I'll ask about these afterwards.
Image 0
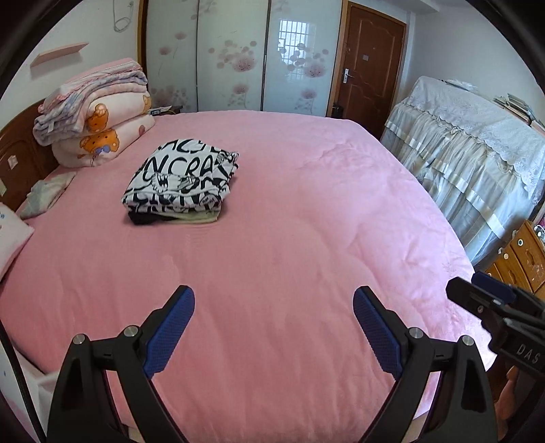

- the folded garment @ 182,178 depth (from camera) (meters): 0.511
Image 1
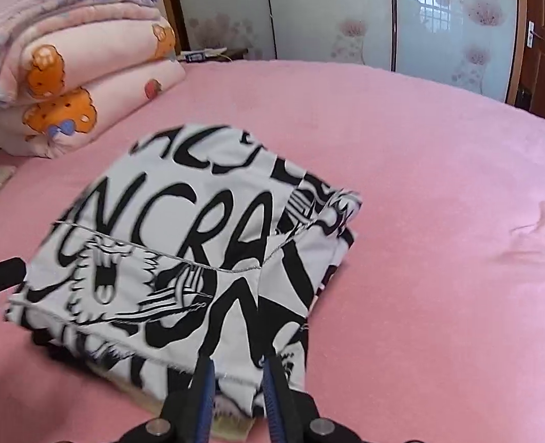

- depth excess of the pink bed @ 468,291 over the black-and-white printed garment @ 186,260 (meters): 0.052
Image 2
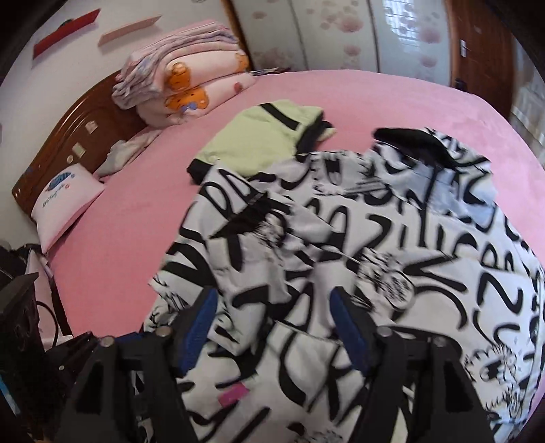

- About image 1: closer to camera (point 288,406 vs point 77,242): point 288,406
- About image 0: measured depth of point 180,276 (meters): 0.388
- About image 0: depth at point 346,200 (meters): 0.624
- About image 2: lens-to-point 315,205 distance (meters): 0.313
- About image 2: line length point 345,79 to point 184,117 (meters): 0.871
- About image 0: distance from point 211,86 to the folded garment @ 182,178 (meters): 1.920
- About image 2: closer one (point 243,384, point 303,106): point 243,384
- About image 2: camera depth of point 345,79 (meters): 0.829
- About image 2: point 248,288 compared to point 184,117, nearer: point 248,288
